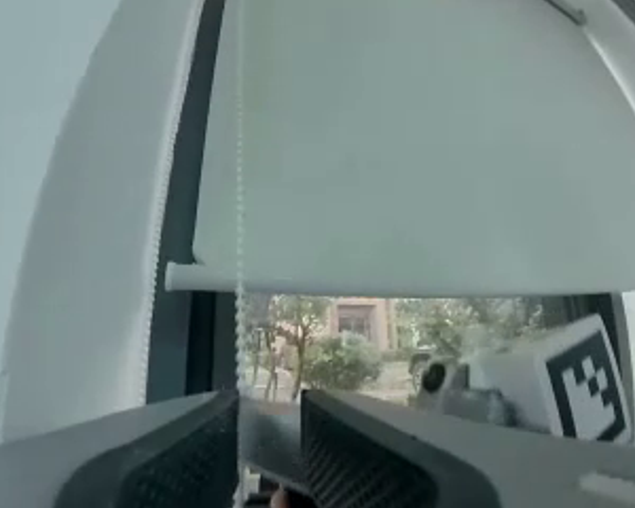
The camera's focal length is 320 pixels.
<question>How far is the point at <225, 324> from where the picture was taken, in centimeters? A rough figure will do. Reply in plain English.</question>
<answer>From the viewpoint of this photo, the point at <225, 324> is 32 cm away.</answer>
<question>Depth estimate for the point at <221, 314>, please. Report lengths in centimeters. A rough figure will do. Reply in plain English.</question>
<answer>In camera coordinates, the point at <221, 314> has a depth of 32 cm.</answer>
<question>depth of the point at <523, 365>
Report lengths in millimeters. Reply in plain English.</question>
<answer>The point at <523, 365> lies at roughly 125 mm from the camera.</answer>
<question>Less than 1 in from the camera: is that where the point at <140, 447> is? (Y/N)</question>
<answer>N</answer>
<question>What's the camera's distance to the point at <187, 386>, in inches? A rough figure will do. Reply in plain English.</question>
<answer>The camera is separated from the point at <187, 386> by 11 in.</answer>
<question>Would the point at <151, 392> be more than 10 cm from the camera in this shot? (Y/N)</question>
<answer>Y</answer>
